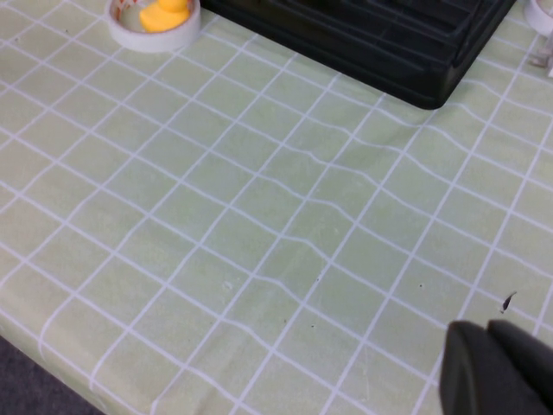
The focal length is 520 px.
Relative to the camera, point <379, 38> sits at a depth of nineteen inches.
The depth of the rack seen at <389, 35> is nineteen inches.
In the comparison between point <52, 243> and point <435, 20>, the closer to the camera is point <52, 243>.
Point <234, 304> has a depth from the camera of fifteen inches.
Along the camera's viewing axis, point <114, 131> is eighteen inches out.
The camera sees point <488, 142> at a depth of eighteen inches.
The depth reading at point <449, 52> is eighteen inches.
